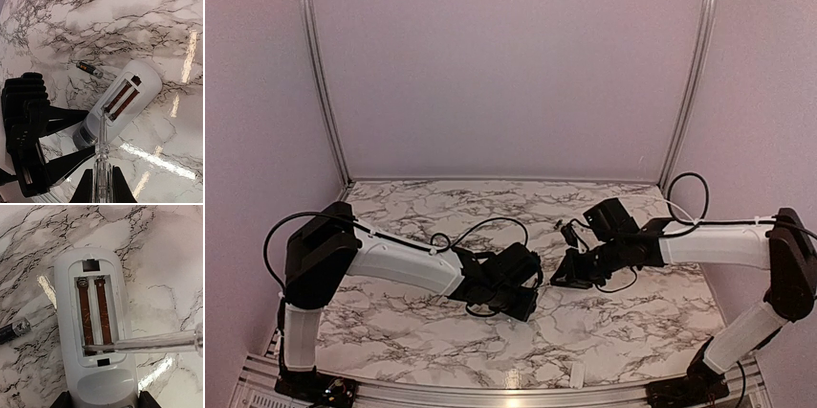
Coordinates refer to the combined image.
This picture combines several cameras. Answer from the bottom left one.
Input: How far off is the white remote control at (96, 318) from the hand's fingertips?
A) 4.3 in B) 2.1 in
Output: B
